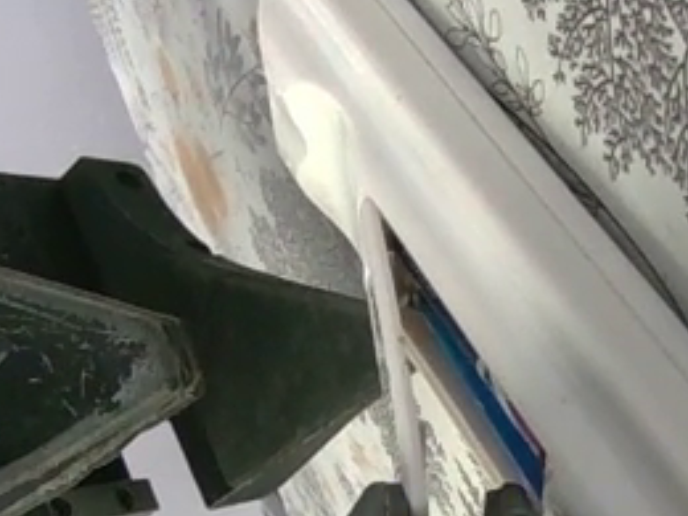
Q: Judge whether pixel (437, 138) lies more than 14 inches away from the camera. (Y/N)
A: N.
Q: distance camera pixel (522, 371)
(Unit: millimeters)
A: 140 millimeters.
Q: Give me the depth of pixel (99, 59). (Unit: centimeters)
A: 64.9 centimeters.
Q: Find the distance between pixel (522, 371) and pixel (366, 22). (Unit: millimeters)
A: 64 millimeters.
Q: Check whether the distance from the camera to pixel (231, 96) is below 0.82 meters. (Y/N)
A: Y.
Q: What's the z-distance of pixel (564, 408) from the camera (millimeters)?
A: 133 millimeters.
